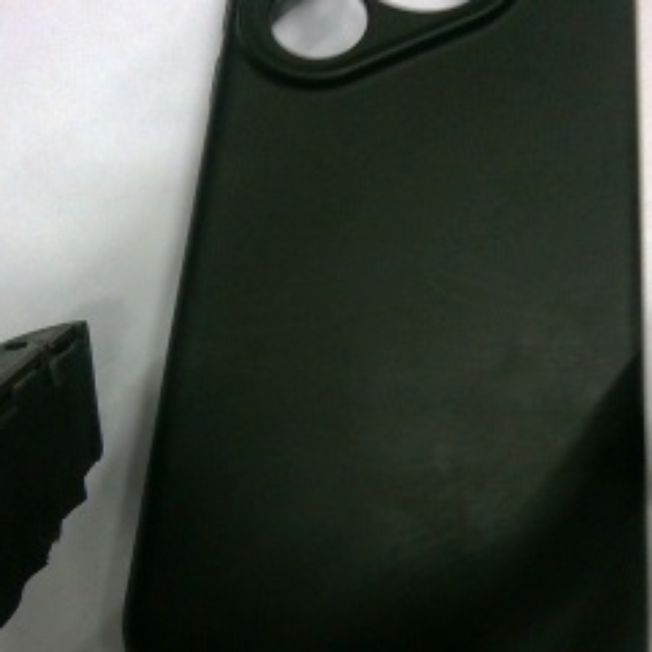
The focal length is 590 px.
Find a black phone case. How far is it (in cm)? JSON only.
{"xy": [392, 503], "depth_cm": 8.8}
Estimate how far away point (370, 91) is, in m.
0.104
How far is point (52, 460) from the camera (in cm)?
7.6
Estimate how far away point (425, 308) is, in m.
0.095
